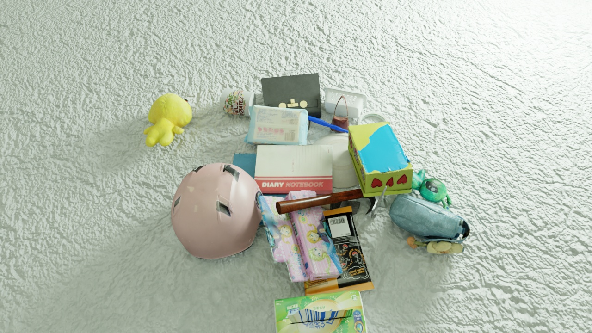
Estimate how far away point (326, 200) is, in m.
1.040
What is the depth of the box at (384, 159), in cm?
107.9
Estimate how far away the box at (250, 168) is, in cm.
115.0
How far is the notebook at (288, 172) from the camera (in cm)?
114.0
